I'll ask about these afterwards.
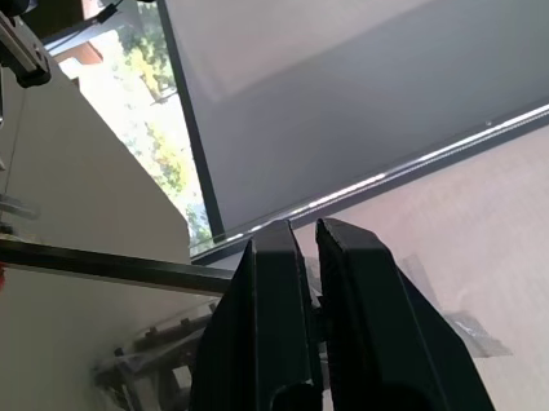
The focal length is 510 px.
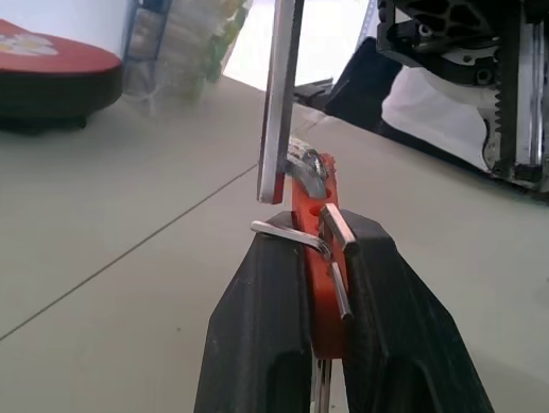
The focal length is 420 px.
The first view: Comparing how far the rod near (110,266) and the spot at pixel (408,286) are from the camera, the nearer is the spot at pixel (408,286).
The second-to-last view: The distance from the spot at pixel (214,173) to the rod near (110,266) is 83 cm.
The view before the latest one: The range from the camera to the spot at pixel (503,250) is 72 cm.
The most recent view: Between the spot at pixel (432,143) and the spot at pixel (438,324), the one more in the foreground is the spot at pixel (438,324).
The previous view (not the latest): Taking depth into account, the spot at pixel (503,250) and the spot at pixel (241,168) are 44 cm apart.
